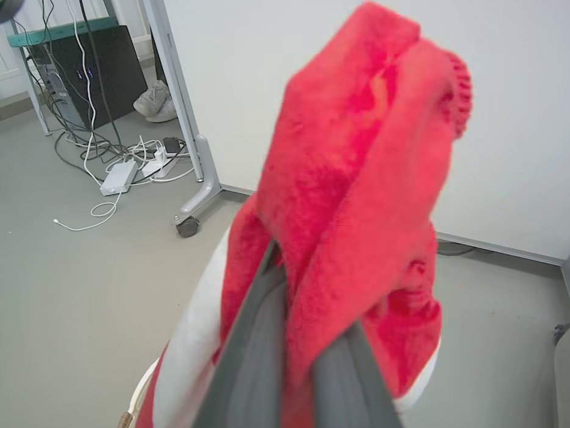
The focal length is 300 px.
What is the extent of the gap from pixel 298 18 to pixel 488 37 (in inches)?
13.11

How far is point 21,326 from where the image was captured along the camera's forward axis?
71.5 centimetres

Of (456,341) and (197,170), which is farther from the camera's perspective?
(197,170)

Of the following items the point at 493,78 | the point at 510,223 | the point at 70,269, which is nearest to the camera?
the point at 493,78

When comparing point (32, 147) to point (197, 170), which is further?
point (32, 147)

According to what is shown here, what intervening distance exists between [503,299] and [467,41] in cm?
53.1

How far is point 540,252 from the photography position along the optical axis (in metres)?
0.598

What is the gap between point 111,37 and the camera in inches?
65.56

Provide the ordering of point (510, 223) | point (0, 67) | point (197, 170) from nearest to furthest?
point (510, 223) < point (197, 170) < point (0, 67)

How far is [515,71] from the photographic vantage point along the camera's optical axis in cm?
44.6

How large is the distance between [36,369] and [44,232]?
53.2 centimetres

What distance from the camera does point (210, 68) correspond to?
72.4 centimetres

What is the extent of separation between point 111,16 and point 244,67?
1647 millimetres

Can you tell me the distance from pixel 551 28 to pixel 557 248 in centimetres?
42.8

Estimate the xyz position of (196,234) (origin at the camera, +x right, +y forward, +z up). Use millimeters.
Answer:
(-264, 904, -61)

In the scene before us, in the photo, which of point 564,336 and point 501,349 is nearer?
point 564,336

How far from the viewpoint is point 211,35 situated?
2.200 ft

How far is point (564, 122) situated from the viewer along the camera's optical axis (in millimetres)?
451

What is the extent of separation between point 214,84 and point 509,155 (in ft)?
2.186

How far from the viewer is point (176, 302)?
0.718 meters

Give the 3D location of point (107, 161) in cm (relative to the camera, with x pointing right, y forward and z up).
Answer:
(-78.8, 135.2, 23.1)

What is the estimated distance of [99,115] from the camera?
5.397ft

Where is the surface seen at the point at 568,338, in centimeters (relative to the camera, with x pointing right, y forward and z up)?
(40.5, 38.7, -17.9)
